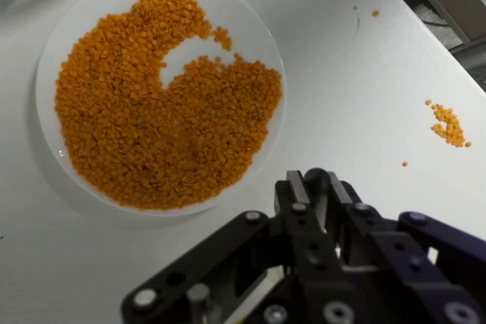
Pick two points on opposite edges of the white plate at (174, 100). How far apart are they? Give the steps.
Actual size ≈ 19.0 cm
Endpoints: (36, 100), (285, 100)
Size in the image = 285 - 36 = 249 px
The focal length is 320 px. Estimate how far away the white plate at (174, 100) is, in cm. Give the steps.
Depth = focal length · actual size / size in the image = 320 · 19.0 / 249 = 24.4 cm
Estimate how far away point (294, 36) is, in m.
0.275
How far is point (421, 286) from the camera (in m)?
0.077
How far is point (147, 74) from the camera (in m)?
0.254
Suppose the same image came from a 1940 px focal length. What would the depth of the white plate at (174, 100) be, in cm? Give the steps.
Depth = focal length · actual size / size in the image = 1940 · 19.0 / 249 = 148.0 cm
